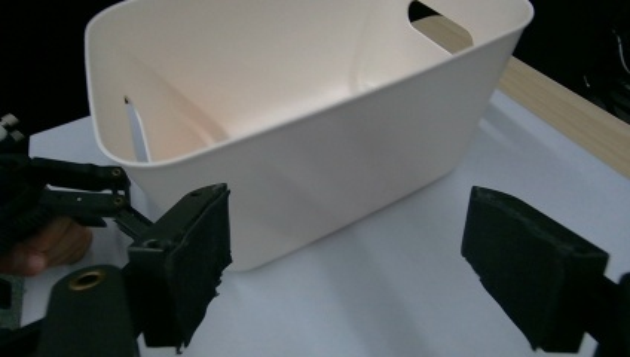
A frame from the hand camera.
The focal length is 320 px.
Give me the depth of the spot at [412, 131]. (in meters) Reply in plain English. Looking through the camera, the spot at [412, 131] is about 0.204 m away.
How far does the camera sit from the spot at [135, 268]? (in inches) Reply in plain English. The estimated depth of the spot at [135, 268] from the camera is 2.5 in.
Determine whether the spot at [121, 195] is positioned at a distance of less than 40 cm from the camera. Yes.
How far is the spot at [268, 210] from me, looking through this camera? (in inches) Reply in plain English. In this image, the depth of the spot at [268, 210] is roughly 7.8 in.
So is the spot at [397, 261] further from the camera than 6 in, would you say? Yes.
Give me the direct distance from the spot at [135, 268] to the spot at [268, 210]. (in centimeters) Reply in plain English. In the real scene, the spot at [135, 268] and the spot at [268, 210] are separated by 13.6 cm, point to point.
